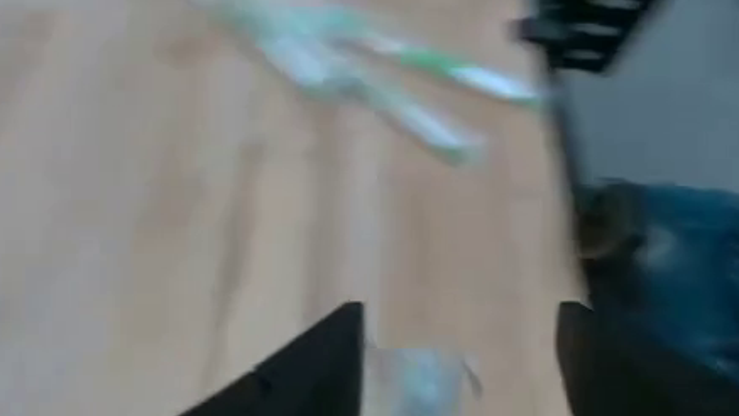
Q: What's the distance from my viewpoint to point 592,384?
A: 8.6 centimetres
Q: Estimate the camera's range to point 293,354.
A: 8.2 centimetres
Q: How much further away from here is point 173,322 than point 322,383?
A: 22.5 centimetres
